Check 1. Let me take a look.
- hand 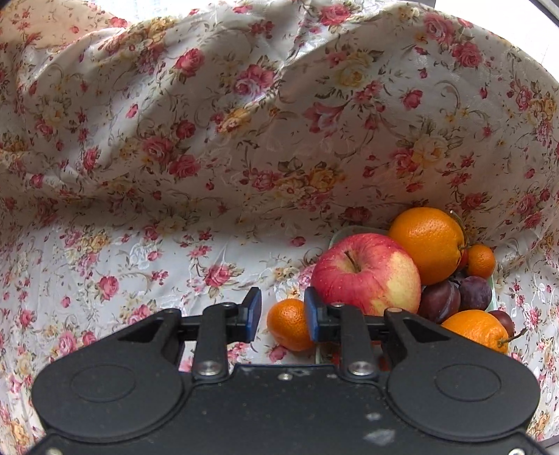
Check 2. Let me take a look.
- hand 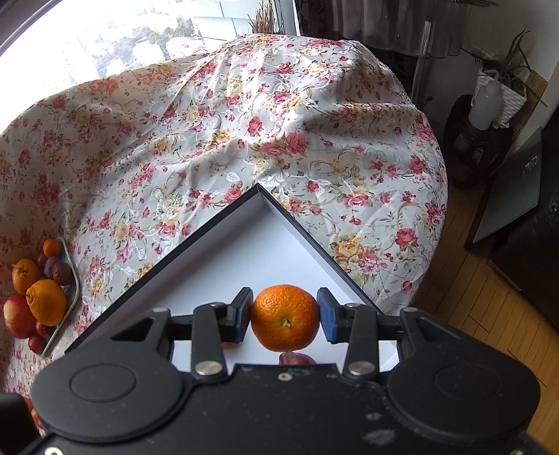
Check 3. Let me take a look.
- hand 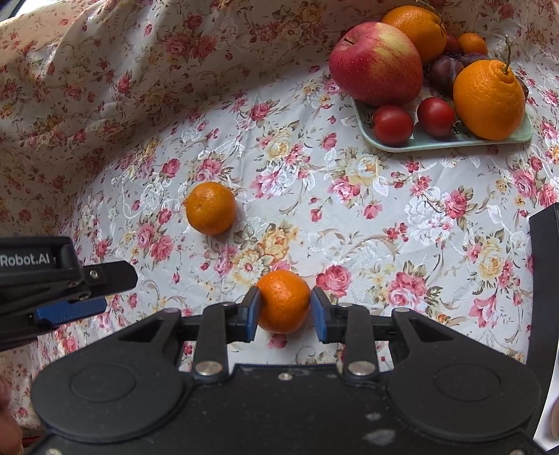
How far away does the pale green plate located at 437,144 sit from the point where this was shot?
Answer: The pale green plate located at 437,144 sits 7.0 inches from the camera.
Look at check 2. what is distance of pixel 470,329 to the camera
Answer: As far as I can tell, pixel 470,329 is 21.3 inches from the camera.
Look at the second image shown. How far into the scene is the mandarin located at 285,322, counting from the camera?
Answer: The mandarin located at 285,322 is at a depth of 4.5 inches.
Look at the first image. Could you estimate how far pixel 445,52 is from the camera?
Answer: Seen from the camera, pixel 445,52 lies at a depth of 5.2 inches.
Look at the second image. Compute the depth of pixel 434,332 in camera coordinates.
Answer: Pixel 434,332 lies at roughly 2.8 inches from the camera.
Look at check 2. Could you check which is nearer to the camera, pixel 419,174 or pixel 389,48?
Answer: Depth-wise, of pixel 419,174 and pixel 389,48, the nearer is pixel 419,174.
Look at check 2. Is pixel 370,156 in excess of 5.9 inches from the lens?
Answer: yes
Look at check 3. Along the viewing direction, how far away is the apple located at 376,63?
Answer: The distance from the camera to the apple located at 376,63 is 5.9 inches.
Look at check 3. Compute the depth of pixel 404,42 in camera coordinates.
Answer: Pixel 404,42 has a depth from the camera of 5.6 inches.
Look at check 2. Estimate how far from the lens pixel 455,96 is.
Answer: Pixel 455,96 appears at a camera distance of 21.5 inches.
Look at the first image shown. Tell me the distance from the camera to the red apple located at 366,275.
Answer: The red apple located at 366,275 sits 5.8 inches from the camera.
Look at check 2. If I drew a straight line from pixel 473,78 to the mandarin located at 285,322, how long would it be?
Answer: The distance separating pixel 473,78 and the mandarin located at 285,322 is roughly 30.0 inches.
